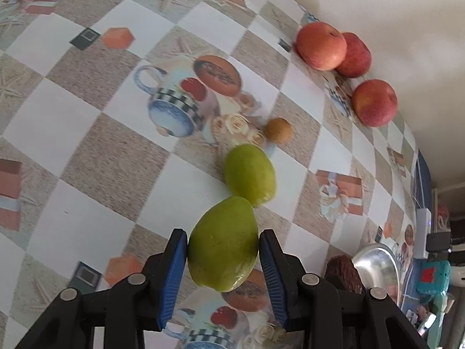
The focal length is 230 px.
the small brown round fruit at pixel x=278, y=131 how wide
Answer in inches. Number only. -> 1.0
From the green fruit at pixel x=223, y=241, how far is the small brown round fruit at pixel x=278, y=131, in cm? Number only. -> 12.6
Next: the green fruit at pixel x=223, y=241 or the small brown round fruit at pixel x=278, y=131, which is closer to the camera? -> green fruit
